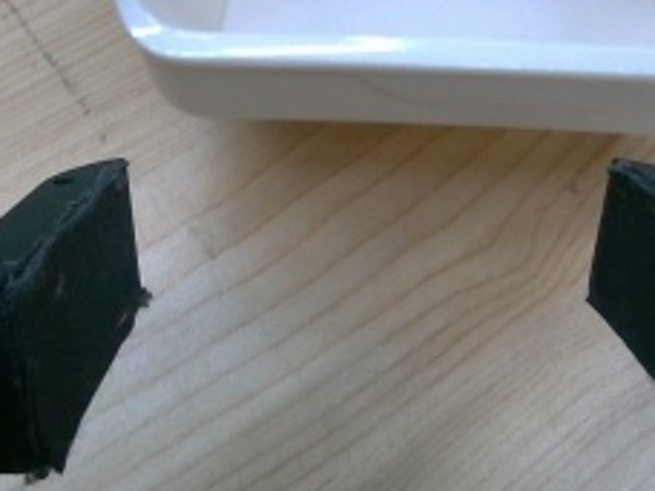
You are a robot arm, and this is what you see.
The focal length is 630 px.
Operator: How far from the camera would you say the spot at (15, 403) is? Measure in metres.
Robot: 0.069
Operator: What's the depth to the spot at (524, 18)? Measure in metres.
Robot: 0.177
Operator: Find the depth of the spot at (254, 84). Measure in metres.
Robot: 0.112
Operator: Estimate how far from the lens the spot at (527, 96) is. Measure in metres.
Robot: 0.116
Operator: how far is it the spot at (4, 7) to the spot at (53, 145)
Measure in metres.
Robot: 0.059
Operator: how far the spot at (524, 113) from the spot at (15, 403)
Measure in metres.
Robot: 0.102
